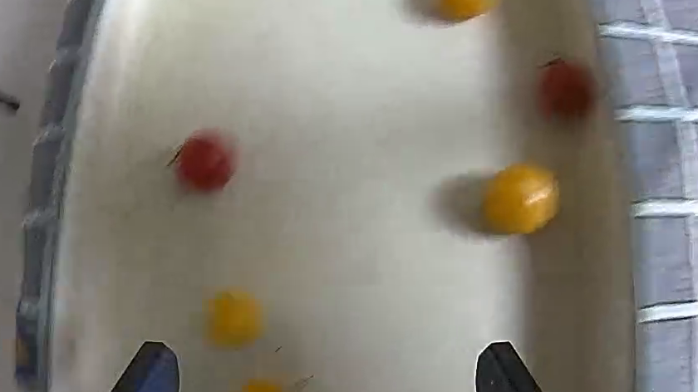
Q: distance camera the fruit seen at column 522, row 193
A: From the lens, the fruit seen at column 522, row 193 is about 0.162 m away.
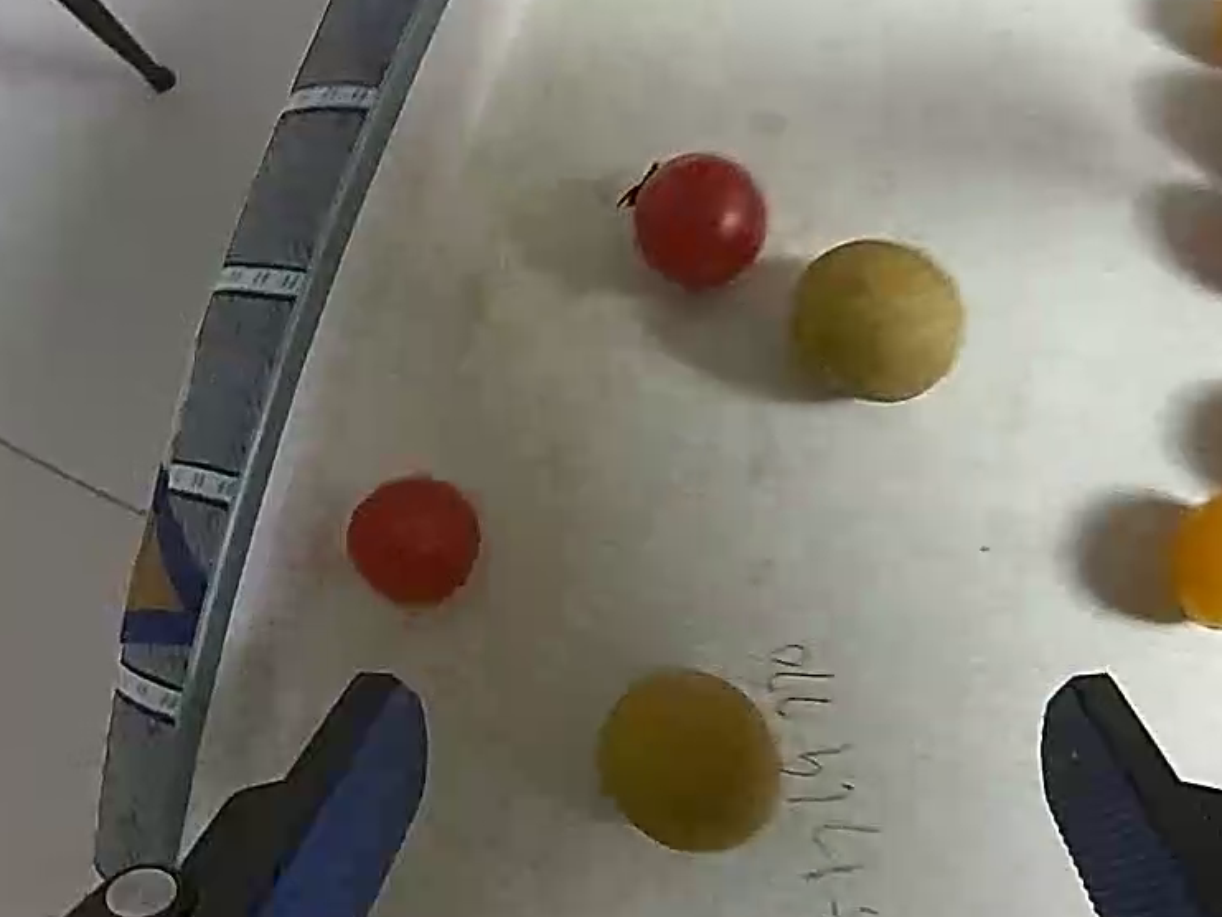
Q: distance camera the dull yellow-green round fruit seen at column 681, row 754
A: From the lens, the dull yellow-green round fruit seen at column 681, row 754 is about 0.133 m away.
